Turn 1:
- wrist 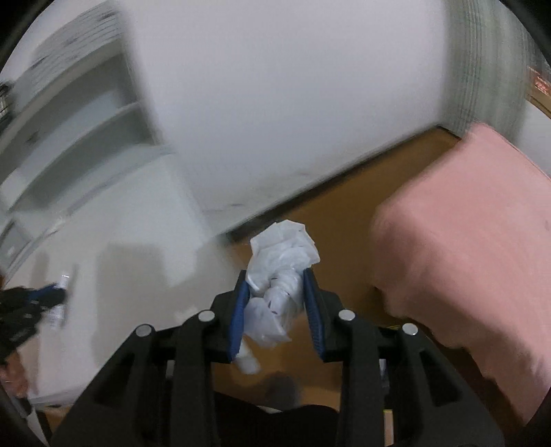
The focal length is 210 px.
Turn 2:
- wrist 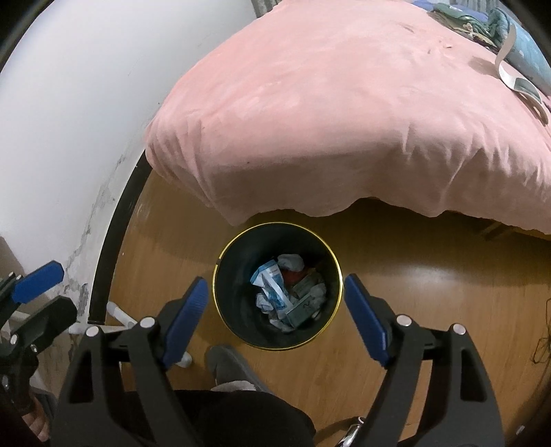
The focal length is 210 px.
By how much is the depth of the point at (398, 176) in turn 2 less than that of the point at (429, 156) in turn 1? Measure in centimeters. 117 centimeters
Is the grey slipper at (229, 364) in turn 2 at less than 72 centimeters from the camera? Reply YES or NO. YES
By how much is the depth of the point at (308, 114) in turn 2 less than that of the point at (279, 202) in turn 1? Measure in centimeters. 81 centimeters
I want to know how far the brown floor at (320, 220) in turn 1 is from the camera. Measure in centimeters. 110 centimeters
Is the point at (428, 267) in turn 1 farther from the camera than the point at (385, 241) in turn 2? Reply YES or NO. NO
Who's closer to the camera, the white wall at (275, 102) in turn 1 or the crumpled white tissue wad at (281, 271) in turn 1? The crumpled white tissue wad
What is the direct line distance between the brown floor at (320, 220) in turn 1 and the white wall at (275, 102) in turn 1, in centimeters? 63 centimeters
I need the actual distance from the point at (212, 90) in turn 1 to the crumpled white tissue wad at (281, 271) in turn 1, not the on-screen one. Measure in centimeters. 66 centimeters
